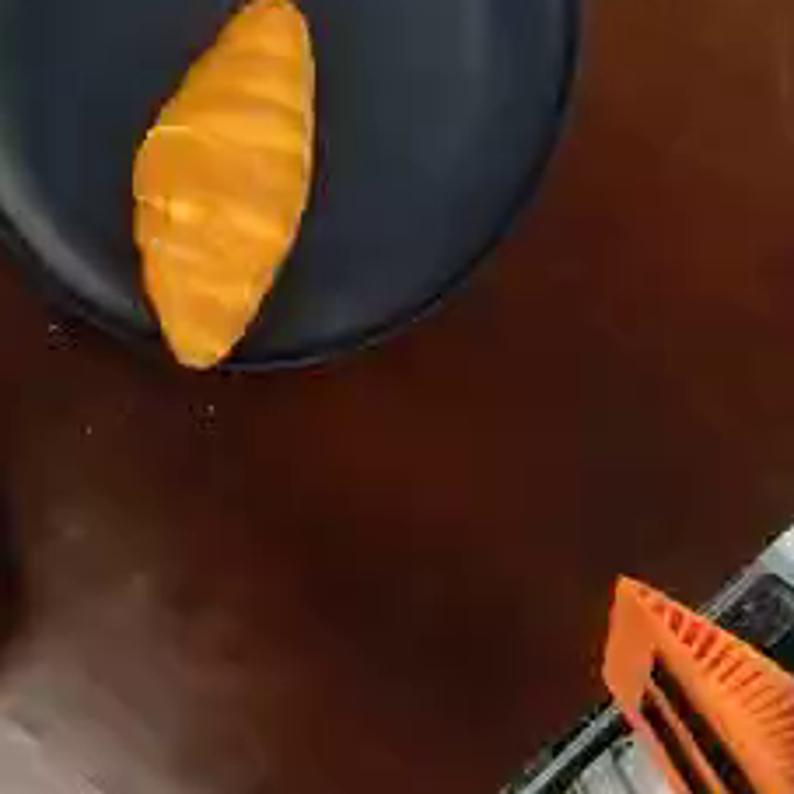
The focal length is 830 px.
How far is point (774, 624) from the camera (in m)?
0.813
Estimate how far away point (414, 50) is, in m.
0.336
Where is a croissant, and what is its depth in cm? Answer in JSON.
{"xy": [225, 159], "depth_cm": 31.0}
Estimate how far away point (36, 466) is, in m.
0.395
